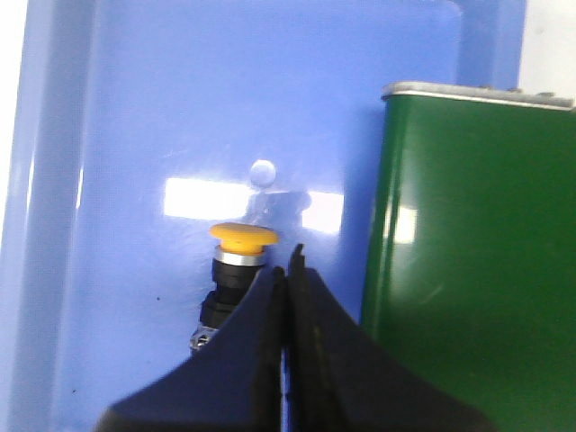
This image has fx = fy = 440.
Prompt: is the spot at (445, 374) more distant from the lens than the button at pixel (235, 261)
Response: No.

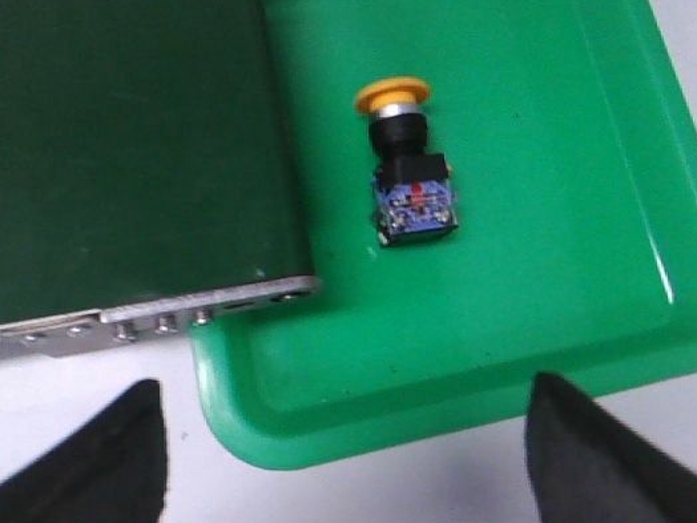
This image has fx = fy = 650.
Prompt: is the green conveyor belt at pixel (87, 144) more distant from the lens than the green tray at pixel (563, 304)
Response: No.

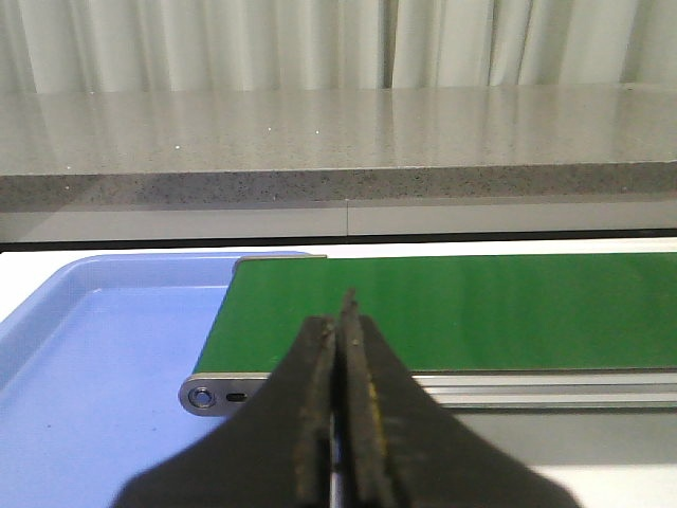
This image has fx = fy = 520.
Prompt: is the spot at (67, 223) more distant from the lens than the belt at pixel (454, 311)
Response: Yes.

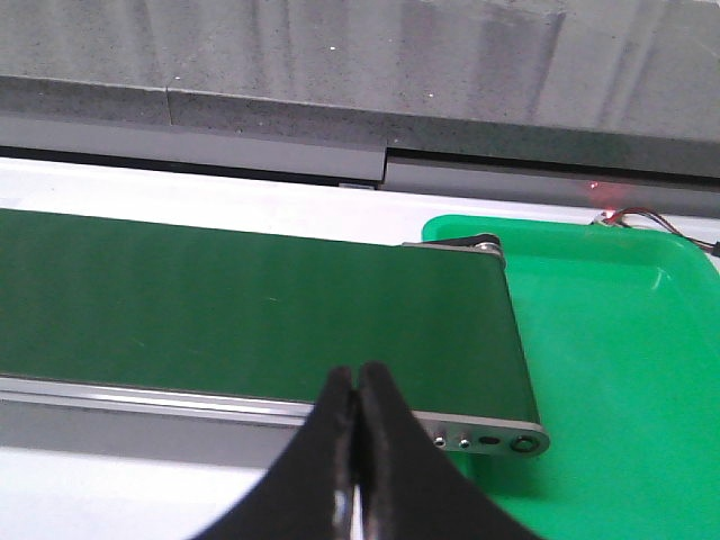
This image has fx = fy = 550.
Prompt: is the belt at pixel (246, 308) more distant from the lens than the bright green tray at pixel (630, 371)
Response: No.

